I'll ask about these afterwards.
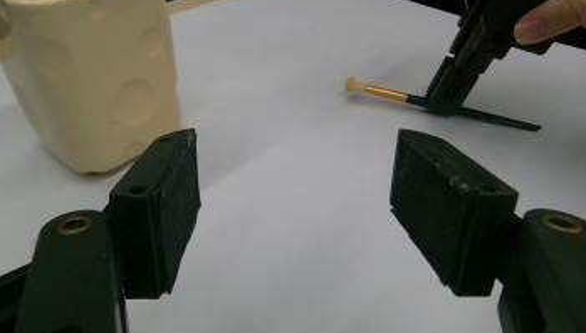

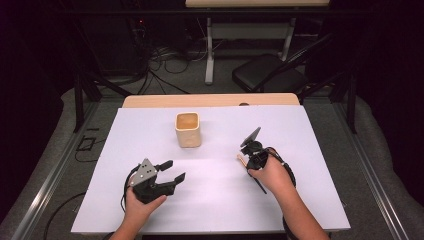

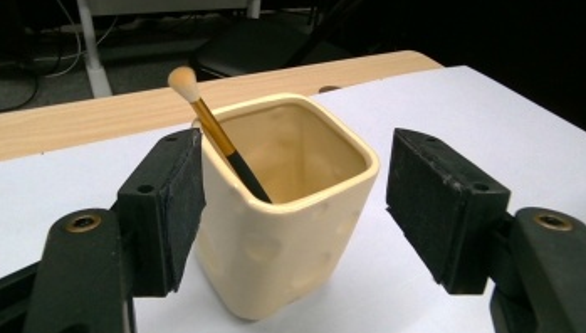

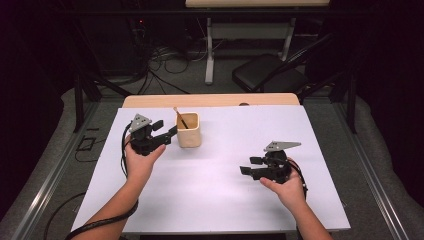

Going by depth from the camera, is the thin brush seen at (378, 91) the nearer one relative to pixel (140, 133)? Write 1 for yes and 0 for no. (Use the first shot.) 0
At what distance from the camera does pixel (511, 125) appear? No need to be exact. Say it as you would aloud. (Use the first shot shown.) thirty-one centimetres
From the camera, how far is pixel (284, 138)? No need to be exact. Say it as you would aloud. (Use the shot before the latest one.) twenty-four centimetres
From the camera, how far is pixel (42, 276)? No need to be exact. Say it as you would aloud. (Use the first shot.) six centimetres
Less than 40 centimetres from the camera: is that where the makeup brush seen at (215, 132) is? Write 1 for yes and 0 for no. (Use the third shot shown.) 1
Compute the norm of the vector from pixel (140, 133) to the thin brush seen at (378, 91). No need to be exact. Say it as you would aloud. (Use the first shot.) nineteen centimetres
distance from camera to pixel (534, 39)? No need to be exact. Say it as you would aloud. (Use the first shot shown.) twenty-three centimetres
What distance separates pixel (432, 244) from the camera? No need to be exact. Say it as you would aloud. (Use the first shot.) nine centimetres
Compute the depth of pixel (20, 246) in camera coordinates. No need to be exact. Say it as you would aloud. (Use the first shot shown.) eighteen centimetres
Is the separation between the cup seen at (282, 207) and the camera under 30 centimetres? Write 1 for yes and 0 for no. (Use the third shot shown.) 1
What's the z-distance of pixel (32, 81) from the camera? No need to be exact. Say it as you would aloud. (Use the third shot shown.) one hundred forty-one centimetres
